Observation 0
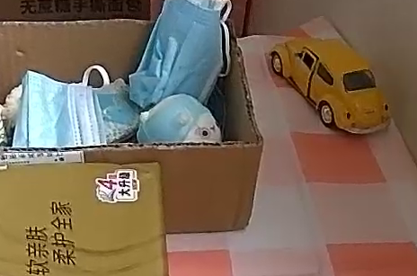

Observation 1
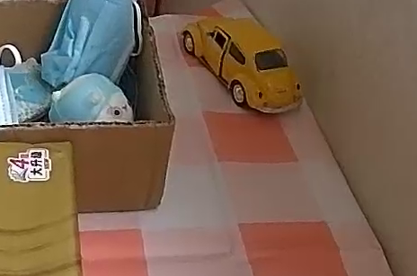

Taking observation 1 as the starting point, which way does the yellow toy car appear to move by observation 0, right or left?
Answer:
right
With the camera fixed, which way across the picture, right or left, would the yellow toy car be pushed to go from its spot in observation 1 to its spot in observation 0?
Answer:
right
